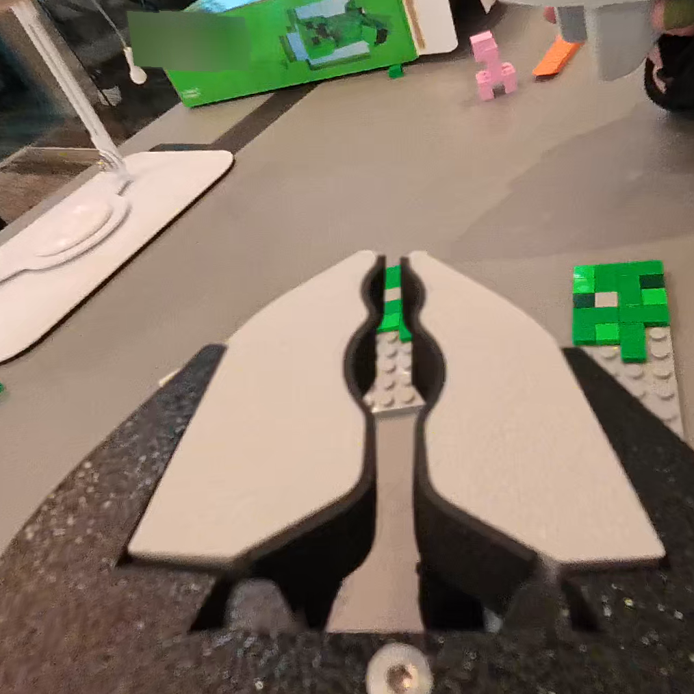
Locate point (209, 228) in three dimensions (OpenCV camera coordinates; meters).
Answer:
(-0.090, -0.080, 0.370)

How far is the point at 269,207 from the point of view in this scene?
357 millimetres

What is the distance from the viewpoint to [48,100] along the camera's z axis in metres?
3.531

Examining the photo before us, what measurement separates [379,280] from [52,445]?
0.220 meters

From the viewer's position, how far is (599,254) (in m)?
0.222

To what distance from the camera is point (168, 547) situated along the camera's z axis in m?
0.069

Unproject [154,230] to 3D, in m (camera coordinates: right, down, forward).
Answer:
(-0.132, -0.082, 0.387)

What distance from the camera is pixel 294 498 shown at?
0.073 meters

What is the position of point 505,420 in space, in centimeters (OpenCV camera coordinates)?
(2.4, 1.1, 8.1)

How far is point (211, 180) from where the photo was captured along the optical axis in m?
0.411

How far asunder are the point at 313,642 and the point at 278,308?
0.206 ft

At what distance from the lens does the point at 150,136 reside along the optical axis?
0.554 metres

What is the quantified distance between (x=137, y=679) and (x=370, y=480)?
33 millimetres

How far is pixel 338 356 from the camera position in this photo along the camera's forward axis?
0.094m

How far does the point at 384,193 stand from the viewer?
31.7 cm
